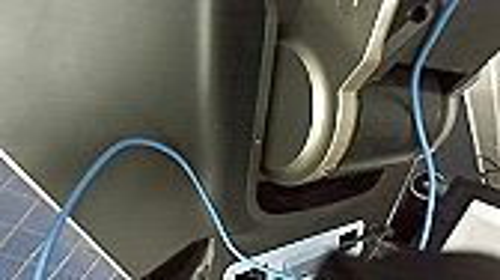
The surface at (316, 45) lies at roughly 179 millimeters from the camera.
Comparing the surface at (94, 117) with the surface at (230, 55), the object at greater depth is the surface at (230, 55).
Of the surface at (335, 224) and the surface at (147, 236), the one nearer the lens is the surface at (147, 236).
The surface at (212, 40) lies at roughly 210 millimeters from the camera.
